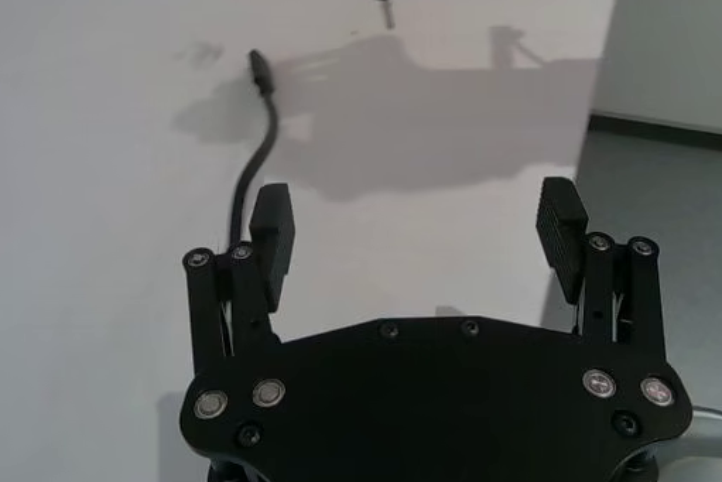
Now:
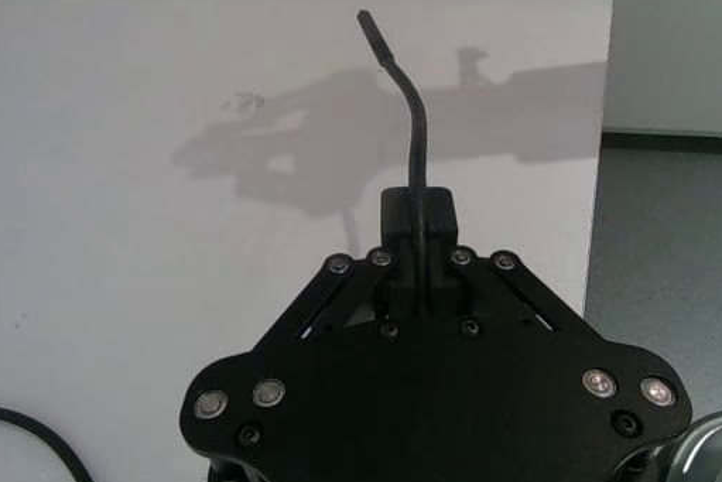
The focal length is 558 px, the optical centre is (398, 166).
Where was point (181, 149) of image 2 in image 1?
[124, 100]
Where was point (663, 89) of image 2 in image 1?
[664, 78]
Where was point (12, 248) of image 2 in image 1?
out of view
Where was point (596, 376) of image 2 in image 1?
on the gripper
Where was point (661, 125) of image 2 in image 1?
[658, 114]
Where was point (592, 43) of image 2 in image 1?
[591, 24]
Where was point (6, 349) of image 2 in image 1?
out of view
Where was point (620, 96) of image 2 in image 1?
[620, 81]
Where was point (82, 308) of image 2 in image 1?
out of view
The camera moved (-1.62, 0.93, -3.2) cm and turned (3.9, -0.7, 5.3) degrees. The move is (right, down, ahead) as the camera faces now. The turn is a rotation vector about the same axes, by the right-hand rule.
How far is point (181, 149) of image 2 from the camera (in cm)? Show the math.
Match in image 1: (124, 100)
Lens distortion: small
Corrected for the turn = (124, 100) rotated by (-3.9, 0.7, -5.3) degrees = (130, 163)
Shift in x = 130 − 181 = -51 px
Pixels from centre = 130 − 398 = -268 px
Depth = (focal length × move right − pixels from centre × move ahead) / shift = (558 × (-1.62) − (-268) × (-3.2)) / (-51) = (-903.96 − 857.6) / (-51) = -1761.56 / (-51) = 34.5 cm
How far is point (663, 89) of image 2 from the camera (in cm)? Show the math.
Match in image 1: (664, 78)
Lens distortion: small
Corrected for the turn = (664, 78) rotated by (-3.9, 0.7, -5.3) degrees = (662, 92)
Shift in y = 92 − 89 = 3 px, too small to triangulate
Depth ≈ 111.6 cm
